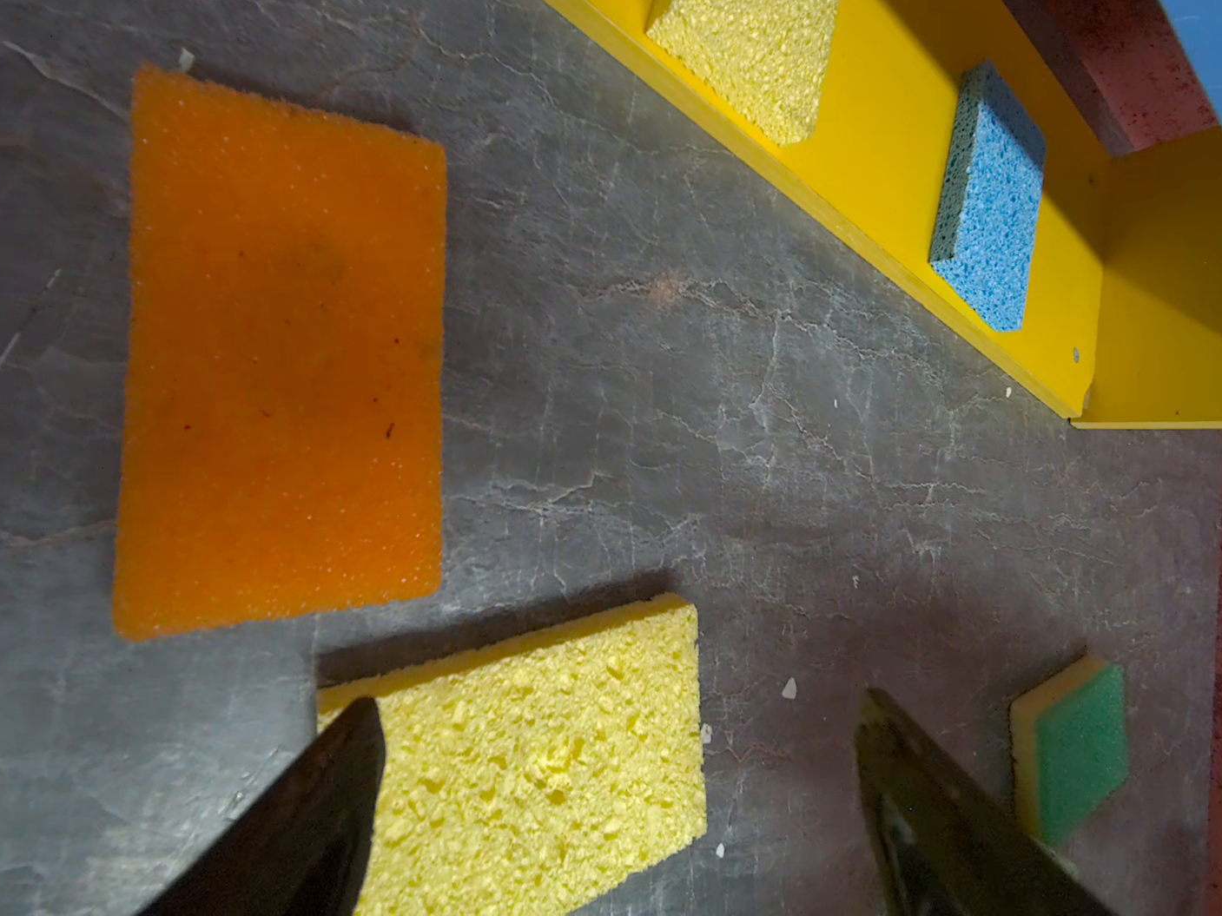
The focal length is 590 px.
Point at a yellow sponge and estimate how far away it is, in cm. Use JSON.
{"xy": [743, 9], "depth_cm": 21.8}
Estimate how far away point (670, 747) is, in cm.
20.0
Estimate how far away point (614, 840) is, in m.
0.187
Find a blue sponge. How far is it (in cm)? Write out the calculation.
Location: (993, 180)
Opposite edges: (973, 309), (1005, 83)
Span in the image = sqrt((1005 - 973)^2 + (309 - 83)^2) = 228 px
Real span ≈ 12.3 cm
Depth = focal length * real span / span in the image = 590 * 12.3 / 228 = 31.8 cm
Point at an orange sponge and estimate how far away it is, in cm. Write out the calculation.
Location: (280, 436)
Opposite edges: (276, 617), (295, 107)
Span in the image = sqrt((295 - 276)^2 + (617 - 107)^2) = 510 px
Real span ≈ 11.4 cm
Depth = focal length * real span / span in the image = 590 * 11.4 / 510 = 13.2 cm
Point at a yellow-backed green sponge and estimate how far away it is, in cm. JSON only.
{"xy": [1068, 715], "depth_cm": 35.3}
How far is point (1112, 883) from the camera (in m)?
0.421
